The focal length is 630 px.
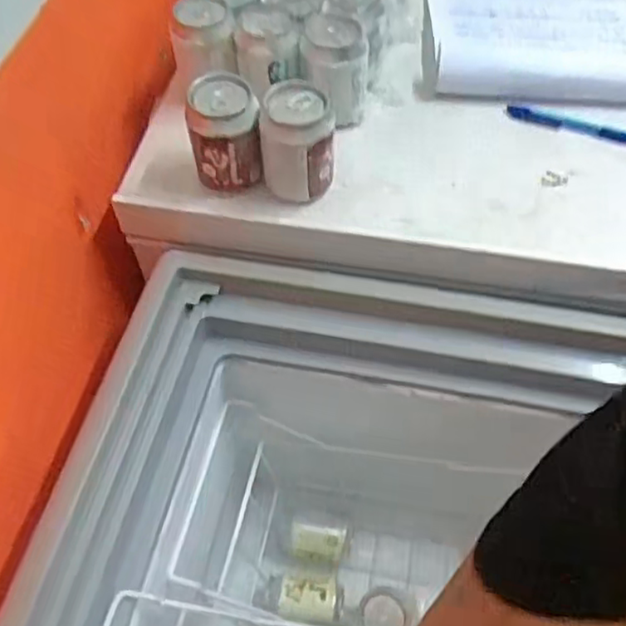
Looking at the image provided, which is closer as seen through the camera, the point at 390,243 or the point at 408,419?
the point at 390,243

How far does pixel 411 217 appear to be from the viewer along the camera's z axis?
572 mm

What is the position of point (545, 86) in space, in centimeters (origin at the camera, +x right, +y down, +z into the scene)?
(23.6, -23.0, 64.4)

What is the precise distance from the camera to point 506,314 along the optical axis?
562mm

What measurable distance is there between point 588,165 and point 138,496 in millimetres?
534

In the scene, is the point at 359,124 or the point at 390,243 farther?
the point at 359,124

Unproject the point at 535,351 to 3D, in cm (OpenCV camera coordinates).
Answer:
(19.7, 3.4, 56.3)

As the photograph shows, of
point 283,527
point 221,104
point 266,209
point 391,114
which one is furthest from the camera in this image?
point 283,527

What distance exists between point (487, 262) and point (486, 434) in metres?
0.18

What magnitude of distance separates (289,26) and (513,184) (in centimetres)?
25.7

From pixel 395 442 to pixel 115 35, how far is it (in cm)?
61.7

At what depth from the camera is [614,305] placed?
0.58 meters

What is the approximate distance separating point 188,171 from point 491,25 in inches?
14.78

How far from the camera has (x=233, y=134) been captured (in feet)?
1.73

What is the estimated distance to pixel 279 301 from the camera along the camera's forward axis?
58.8 centimetres

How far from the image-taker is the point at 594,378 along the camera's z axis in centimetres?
55.7

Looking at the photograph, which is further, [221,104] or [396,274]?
[396,274]

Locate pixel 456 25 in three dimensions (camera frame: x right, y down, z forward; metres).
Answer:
(0.159, -0.319, 0.703)

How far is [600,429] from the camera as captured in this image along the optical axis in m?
0.34

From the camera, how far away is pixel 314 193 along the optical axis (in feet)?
1.88

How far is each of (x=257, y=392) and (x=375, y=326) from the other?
15.2 centimetres

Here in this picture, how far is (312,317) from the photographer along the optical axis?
58.4 centimetres

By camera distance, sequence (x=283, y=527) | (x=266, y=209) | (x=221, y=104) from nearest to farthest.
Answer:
(x=221, y=104) → (x=266, y=209) → (x=283, y=527)
